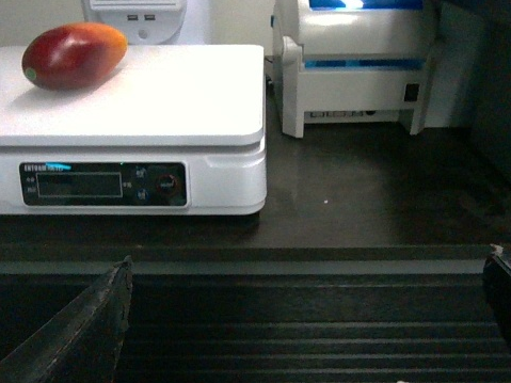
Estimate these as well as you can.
Give me the width of the mango located at 75,56, please. [centimetres] A rough figure will do. Return JSON.
Answer:
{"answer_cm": 7}
Between the white-and-blue machine located at 356,50 and the mango located at 75,56, which is nearer the lens? Return JSON.
Answer:
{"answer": "mango"}
How far does the mango located at 75,56 sit from the white-and-blue machine located at 356,50, in centimetres? A rough figure will do. Return JSON.
Answer:
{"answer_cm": 29}
How much does the mango located at 75,56 measure along its longest side, in centimetres? A rough figure will do. Return JSON.
Answer:
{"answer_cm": 10}
